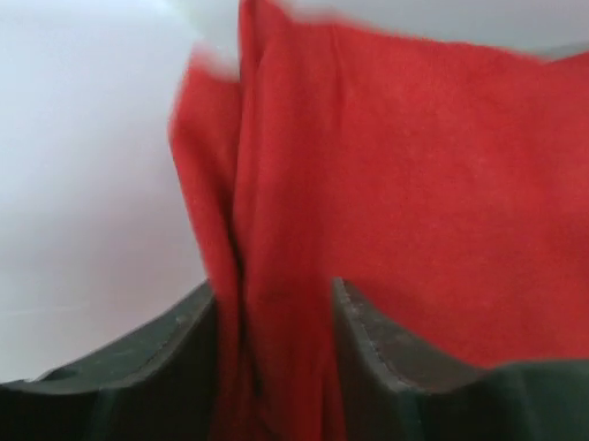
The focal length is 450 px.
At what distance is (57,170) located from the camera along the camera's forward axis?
175 mm

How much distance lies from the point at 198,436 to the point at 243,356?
31mm

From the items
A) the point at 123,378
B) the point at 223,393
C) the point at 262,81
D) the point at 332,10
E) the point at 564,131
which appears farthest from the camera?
the point at 332,10

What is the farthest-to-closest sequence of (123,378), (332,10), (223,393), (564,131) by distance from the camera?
(332,10) > (564,131) > (223,393) > (123,378)

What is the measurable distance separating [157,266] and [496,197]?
161 mm

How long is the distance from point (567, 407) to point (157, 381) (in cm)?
6.0

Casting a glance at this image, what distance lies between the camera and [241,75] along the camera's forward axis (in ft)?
0.534

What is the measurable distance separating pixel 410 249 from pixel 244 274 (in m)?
0.066

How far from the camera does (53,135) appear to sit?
0.565ft

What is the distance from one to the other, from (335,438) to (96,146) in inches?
5.80

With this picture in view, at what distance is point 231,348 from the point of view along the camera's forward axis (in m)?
0.126

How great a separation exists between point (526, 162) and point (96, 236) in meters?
0.181

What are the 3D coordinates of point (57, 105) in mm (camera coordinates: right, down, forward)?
(-91, -44, 173)

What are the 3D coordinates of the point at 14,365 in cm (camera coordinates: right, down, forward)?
(-10.4, 5.4, 16.5)

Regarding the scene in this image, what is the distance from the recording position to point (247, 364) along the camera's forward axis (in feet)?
0.423

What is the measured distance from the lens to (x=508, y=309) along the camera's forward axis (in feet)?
0.538

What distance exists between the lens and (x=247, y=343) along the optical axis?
13.1 centimetres

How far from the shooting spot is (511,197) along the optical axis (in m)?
0.175

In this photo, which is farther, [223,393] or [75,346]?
[75,346]

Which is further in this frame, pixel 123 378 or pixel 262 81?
pixel 262 81

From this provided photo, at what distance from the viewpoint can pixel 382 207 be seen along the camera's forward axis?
0.557 feet

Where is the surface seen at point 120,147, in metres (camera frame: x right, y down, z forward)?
(-0.077, -0.032, 0.201)

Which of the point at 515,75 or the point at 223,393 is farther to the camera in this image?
the point at 515,75
